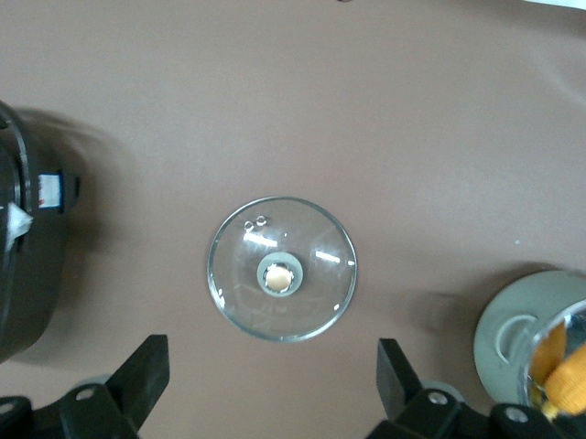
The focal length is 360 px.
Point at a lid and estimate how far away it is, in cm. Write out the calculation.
Position in the image: (311, 293)
Edges: (207, 269), (356, 269)
Size in the image = 356 - 207 = 149 px
Actual size ~ 24.2 cm
Distance from the camera = focal length * actual size / size in the image = 360 * 24.2 / 149 = 58.5 cm
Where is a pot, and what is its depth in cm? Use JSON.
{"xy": [513, 334], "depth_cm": 47.2}
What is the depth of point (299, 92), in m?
0.553
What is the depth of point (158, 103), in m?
0.555
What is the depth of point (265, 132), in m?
0.558
